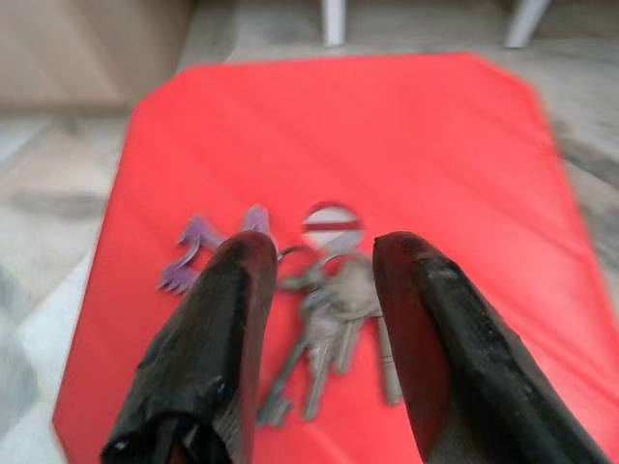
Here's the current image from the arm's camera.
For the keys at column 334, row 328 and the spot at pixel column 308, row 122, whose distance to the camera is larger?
the spot at pixel column 308, row 122
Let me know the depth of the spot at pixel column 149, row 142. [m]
~0.243m
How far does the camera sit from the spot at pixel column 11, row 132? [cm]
~85.1cm
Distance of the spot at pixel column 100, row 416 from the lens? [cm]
~17.4cm
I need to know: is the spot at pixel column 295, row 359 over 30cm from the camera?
nope
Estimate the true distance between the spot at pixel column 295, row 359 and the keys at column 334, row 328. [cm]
~2.3cm
